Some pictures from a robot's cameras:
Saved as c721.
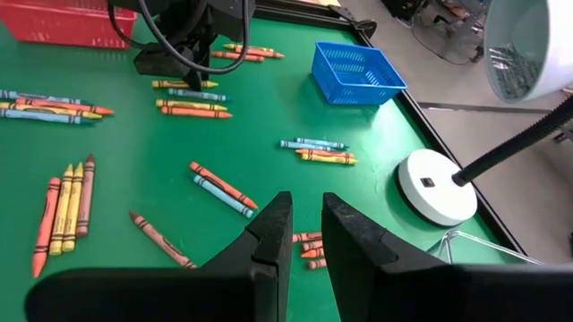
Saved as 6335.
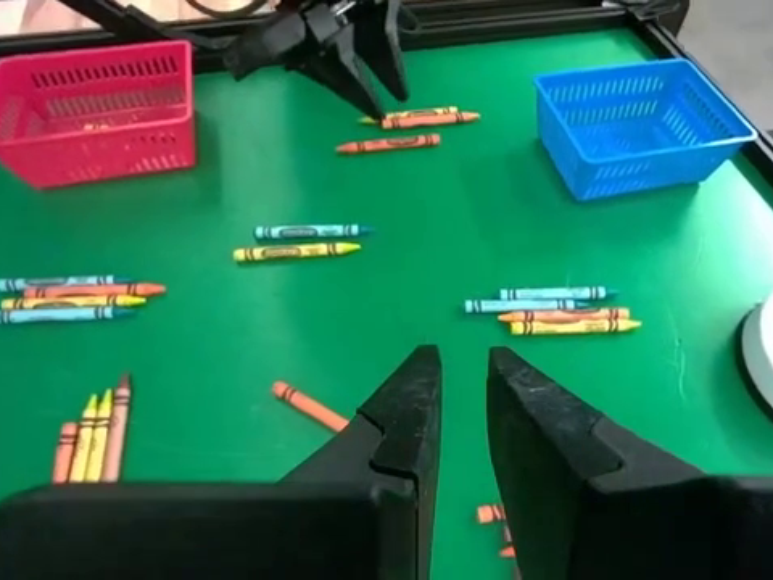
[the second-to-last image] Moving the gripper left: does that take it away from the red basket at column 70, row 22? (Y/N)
N
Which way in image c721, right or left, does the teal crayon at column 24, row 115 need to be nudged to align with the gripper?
Right
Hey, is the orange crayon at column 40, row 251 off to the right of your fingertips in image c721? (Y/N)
N
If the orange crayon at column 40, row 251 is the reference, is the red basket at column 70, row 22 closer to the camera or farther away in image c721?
Farther
